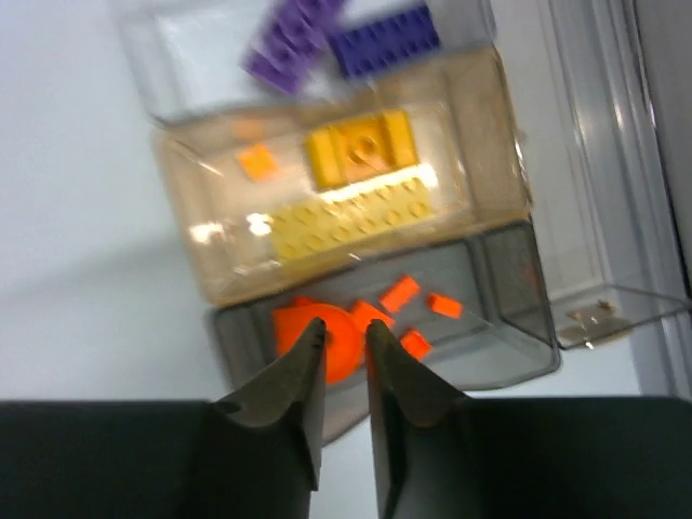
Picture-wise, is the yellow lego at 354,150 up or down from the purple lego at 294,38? down
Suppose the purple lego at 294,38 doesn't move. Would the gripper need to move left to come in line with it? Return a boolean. True
